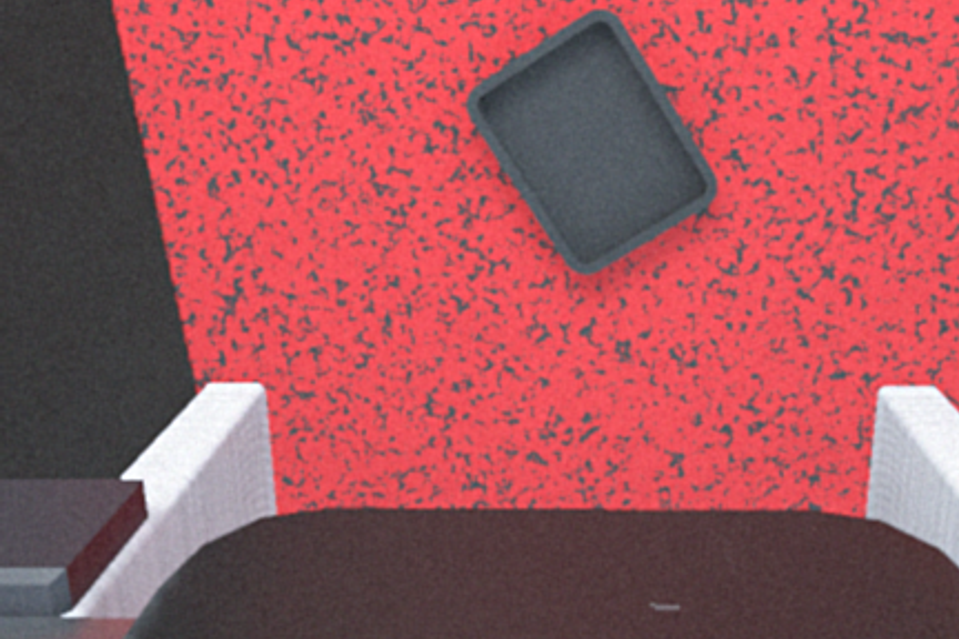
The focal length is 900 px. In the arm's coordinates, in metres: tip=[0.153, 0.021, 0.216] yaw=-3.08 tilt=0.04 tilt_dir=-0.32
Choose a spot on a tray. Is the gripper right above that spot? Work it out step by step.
Tray: pixel (591, 143)
Going straight down, the gripper lands at: (592, 162)
Offset right in the image ~ -0.001 m
Offset up in the image ~ 0.008 m
Image right, in the arm's axes = (cos(yaw), sin(yaw)) = (cos(-3.08), sin(-3.08)) = (-0.998, -0.062)
Image up, in the arm's axes = (-sin(yaw), cos(yaw)) = (0.062, -0.998)
Move = offset right * image right + offset up * image up = -0.001 * (-0.998, -0.062) + 0.008 * (0.062, -0.998) = (0.001, -0.008) m
Goal = tip + move = (0.153, 0.021) + (0.001, -0.008) = (0.154, 0.013) m
Length of the move = sqrt(0.001**2 + (-0.008)**2) = 0.008 m
Lined up (within 0.02 m)? 0.008 < 0.02, so yes
